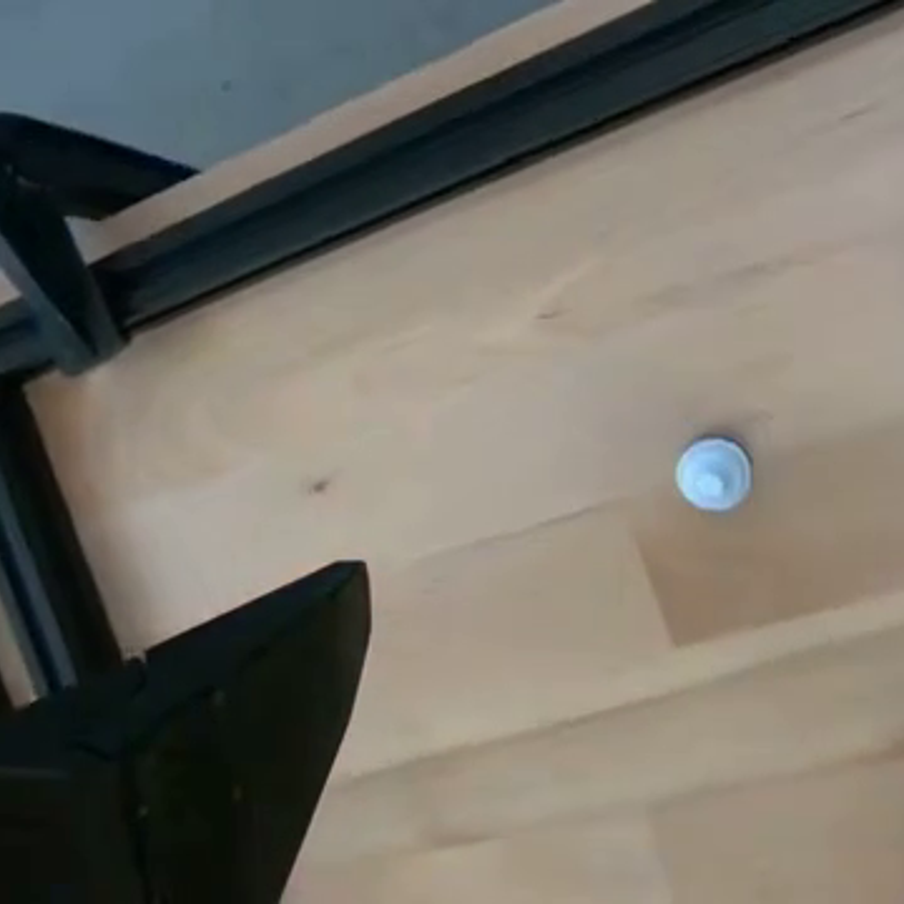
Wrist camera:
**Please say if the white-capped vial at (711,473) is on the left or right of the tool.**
It's right for the white-capped vial at (711,473).

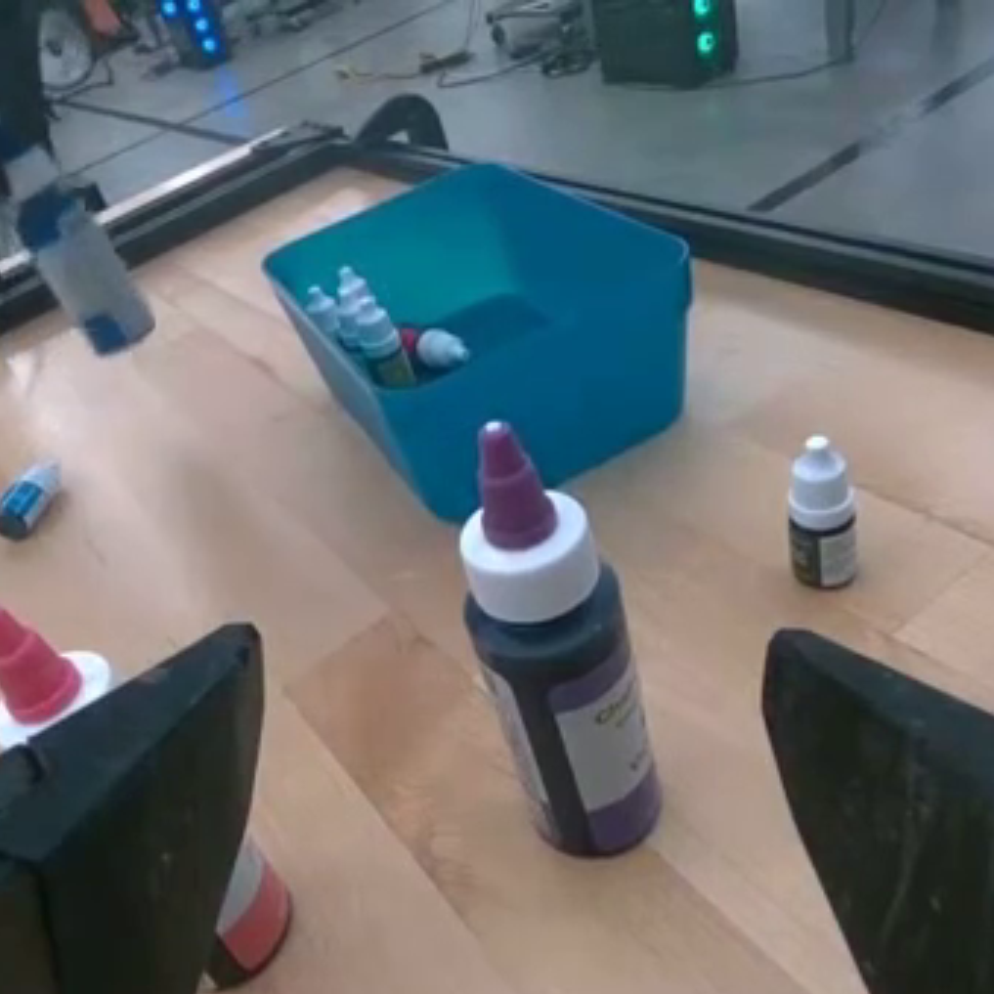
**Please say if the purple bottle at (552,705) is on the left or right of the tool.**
It's right for the purple bottle at (552,705).

